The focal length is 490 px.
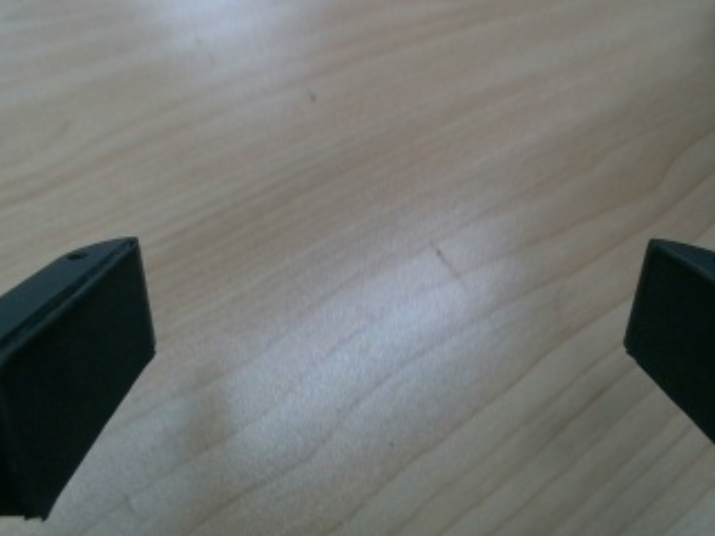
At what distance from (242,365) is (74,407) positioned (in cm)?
5.3

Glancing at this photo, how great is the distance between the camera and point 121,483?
0.351ft

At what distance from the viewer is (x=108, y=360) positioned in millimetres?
76

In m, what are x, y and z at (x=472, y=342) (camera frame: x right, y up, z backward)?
(0.030, -0.019, -0.125)

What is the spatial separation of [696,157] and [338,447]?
14.7 cm

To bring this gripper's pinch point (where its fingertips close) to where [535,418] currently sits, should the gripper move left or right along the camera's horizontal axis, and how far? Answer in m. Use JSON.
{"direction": "right", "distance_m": 0.032}

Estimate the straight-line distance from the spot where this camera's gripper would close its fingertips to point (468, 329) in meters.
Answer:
0.025

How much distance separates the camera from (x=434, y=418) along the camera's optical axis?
11.6 cm

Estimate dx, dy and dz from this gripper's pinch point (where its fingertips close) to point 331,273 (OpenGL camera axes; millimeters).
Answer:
(-18, 5, -20)

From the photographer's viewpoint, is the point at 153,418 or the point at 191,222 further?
the point at 191,222

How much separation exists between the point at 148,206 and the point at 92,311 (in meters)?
0.075

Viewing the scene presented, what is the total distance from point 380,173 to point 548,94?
0.229 ft

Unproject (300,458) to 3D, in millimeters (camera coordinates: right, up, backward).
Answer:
(-13, -44, -111)

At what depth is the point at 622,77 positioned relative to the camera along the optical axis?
17.4 centimetres

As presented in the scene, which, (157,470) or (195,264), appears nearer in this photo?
(157,470)

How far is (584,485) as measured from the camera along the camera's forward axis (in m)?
0.110

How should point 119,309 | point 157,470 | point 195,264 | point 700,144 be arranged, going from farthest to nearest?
point 700,144 > point 195,264 > point 157,470 > point 119,309

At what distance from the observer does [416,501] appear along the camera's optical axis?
107mm

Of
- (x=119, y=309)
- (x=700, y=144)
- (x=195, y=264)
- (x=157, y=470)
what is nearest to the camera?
(x=119, y=309)

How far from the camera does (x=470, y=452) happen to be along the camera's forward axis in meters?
0.113

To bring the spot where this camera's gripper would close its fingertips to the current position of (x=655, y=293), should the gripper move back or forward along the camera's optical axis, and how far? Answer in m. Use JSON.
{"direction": "back", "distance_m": 0.028}

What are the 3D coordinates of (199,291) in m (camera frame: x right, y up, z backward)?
(-0.042, -0.006, -0.129)

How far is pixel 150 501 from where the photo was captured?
0.105 m

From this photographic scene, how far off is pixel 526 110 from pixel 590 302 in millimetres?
71

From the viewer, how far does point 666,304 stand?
82mm

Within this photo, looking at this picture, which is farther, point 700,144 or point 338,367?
point 700,144
